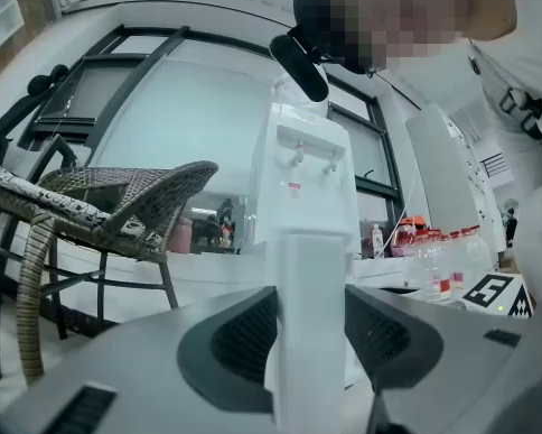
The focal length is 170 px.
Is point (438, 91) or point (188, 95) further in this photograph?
point (438, 91)

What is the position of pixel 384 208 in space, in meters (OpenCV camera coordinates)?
(1.139, -0.082, 1.457)

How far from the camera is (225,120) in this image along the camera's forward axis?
46.00 inches

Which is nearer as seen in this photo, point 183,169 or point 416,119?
point 183,169

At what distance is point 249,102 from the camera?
4.131ft

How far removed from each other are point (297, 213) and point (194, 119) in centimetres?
116.2

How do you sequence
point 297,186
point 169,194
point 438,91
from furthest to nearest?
1. point 438,91
2. point 297,186
3. point 169,194

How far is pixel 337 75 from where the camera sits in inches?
63.62

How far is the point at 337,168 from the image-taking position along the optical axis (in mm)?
509

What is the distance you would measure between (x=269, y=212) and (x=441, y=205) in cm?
151.6

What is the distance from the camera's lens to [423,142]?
44.07 inches

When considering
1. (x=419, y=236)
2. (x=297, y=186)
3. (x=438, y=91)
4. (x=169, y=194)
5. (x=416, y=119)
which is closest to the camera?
(x=169, y=194)

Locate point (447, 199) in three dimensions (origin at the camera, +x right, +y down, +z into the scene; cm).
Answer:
(141.8, -13.0, 91.4)

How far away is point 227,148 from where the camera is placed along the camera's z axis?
1.127 m

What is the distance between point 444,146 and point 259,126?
1.621 meters

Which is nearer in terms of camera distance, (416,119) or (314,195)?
(314,195)

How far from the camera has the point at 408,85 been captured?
156.8 centimetres

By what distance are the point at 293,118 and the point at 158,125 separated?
110.1cm

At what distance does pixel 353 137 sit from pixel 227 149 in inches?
48.53

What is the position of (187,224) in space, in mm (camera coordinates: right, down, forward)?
(-346, 34, 691)

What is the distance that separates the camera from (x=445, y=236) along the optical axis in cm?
80.0

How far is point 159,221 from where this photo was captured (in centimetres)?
26.6

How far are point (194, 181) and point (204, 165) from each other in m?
0.036
